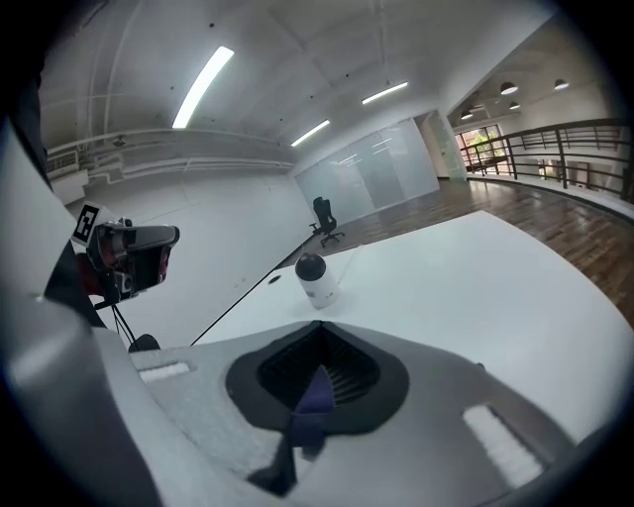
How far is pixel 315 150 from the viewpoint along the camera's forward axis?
4216 millimetres

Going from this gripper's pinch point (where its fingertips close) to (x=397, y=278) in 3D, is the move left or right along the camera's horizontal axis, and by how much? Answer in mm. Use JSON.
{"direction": "right", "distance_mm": 154}

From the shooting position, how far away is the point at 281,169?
4.50 meters

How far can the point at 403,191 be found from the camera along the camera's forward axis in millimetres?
3828

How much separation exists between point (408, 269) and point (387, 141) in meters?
4.68

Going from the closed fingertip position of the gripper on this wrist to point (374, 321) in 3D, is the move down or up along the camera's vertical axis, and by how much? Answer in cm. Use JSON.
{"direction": "down", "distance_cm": 5.5}

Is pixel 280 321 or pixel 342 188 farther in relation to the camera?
pixel 342 188

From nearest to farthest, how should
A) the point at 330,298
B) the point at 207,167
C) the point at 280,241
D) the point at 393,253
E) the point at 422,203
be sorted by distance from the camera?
the point at 330,298, the point at 393,253, the point at 207,167, the point at 422,203, the point at 280,241

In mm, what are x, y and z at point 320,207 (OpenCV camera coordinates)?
(-32, -924, 3158)

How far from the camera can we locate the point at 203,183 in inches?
92.95

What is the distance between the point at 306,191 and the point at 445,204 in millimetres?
4043

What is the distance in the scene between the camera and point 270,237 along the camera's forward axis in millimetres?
3610

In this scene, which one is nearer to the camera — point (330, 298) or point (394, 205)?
point (330, 298)

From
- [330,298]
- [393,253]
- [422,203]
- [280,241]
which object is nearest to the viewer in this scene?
[330,298]

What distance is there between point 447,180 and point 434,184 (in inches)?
48.32

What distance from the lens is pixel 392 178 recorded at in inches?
149.58

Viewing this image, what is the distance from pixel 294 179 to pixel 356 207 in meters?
2.32

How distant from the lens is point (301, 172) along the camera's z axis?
4.70 meters

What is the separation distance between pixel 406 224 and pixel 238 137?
13.508 feet

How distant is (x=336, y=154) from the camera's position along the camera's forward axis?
160.71 inches

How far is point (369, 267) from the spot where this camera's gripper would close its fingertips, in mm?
280

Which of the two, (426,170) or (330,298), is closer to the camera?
(330,298)

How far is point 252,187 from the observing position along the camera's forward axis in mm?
3402

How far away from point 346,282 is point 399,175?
4525 millimetres

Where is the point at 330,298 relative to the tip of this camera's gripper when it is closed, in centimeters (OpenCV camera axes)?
(2.4, 4.3, 18.2)

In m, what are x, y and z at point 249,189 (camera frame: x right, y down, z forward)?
(-1.777, -1.484, 3.310)

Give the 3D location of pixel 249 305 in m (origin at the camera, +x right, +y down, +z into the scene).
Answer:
(-0.245, 0.186, 0.460)
